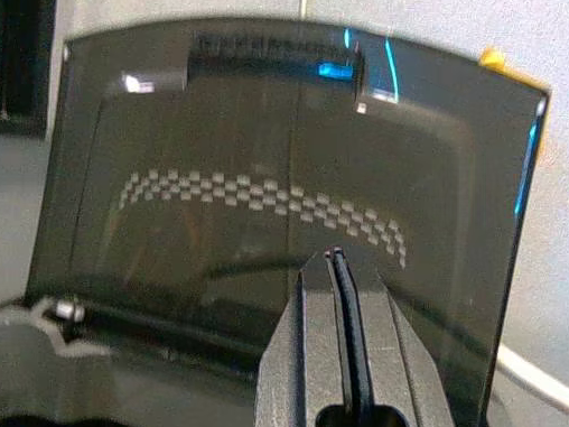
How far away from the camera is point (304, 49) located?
0.357m

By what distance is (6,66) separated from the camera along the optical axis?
0.600 metres

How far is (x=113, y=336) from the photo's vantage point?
0.417 meters

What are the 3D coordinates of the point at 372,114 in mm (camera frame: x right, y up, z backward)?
(69, 77, -352)

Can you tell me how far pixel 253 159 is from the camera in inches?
15.23

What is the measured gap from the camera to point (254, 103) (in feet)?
1.250

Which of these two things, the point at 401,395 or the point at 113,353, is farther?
the point at 113,353

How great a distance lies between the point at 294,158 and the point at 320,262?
11.23 inches

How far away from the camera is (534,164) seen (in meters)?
0.328

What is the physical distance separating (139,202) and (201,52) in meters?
0.146

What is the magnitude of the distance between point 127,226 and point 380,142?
242mm

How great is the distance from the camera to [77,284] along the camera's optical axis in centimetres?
43.7

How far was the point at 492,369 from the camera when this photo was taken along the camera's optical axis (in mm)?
333

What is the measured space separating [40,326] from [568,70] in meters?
0.574

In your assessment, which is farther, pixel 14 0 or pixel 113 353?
pixel 14 0

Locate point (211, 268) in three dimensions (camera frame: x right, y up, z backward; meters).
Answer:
(-0.065, -0.049, -0.406)

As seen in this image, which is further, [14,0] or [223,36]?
[14,0]

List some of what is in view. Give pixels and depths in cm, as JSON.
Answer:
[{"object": "open dark lid", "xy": [289, 211], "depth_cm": 38.1}]
